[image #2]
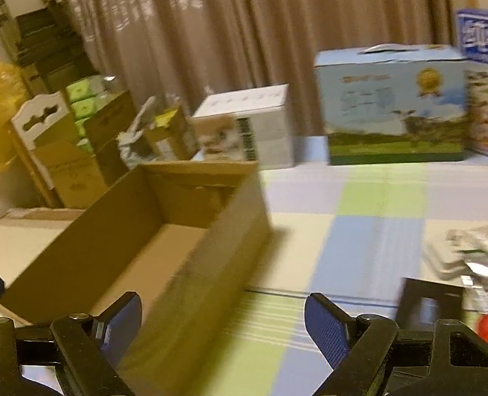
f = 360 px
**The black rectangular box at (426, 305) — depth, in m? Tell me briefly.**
Somewhere near 0.338 m.

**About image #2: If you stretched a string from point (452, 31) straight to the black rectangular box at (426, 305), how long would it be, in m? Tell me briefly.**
About 1.313 m, straight-line.

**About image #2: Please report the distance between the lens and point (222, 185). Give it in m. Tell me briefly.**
Around 0.530 m.

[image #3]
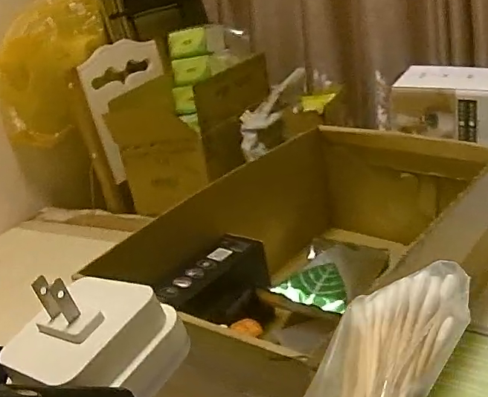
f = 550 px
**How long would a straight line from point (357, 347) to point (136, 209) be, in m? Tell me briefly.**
About 1.485 m.

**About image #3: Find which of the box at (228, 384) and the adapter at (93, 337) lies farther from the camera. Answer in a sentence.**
That would be the box.

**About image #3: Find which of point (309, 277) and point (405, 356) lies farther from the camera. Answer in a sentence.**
Point (309, 277) lies farther out.

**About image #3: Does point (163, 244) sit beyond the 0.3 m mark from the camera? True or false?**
true

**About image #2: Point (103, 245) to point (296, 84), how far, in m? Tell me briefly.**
Roughly 1.325 m.

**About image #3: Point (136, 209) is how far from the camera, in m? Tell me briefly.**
About 1.572 m.

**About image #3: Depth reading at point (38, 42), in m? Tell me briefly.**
Looks like 1.476 m.

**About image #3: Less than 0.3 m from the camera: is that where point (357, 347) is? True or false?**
true

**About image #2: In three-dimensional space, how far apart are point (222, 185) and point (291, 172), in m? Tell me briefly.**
0.214 m or so.

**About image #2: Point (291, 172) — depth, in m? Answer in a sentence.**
The depth is 0.701 m.

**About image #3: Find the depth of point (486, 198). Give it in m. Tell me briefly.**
Close to 0.448 m.

